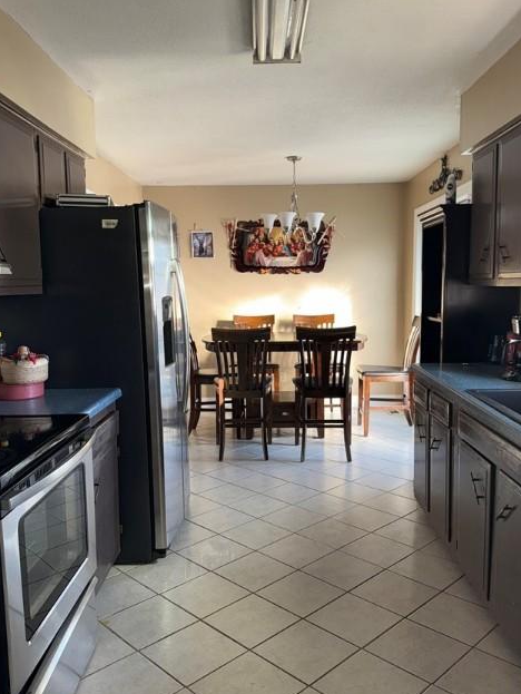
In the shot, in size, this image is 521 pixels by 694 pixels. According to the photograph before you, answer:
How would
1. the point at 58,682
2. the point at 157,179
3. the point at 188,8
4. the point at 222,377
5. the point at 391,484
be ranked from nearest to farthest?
the point at 58,682 → the point at 188,8 → the point at 391,484 → the point at 222,377 → the point at 157,179

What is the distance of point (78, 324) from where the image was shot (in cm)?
276

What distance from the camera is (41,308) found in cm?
276

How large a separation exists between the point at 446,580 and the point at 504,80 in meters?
2.41

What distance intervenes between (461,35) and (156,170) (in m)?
3.59

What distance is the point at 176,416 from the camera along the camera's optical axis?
121 inches

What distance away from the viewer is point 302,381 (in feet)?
14.9

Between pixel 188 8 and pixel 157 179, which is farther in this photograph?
pixel 157 179

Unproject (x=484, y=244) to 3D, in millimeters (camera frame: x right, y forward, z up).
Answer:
(1205, 3078, 549)

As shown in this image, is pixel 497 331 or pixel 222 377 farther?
pixel 222 377

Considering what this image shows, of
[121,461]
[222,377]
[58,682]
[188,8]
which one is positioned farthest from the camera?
[222,377]

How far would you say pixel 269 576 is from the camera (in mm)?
2697

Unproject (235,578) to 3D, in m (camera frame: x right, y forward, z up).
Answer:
(-0.12, 2.68, -1.08)

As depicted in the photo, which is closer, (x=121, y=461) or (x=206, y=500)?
(x=121, y=461)

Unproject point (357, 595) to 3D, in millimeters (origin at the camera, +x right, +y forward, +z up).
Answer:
(428, 2512, -1089)

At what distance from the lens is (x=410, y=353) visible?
5.38 metres

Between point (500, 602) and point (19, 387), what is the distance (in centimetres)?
210

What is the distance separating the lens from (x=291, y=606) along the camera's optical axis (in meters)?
2.44

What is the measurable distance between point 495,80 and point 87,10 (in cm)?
199

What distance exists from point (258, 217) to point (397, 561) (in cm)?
444

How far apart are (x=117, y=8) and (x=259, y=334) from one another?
2479 millimetres

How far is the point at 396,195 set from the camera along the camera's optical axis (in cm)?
635

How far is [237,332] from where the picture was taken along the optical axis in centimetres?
439
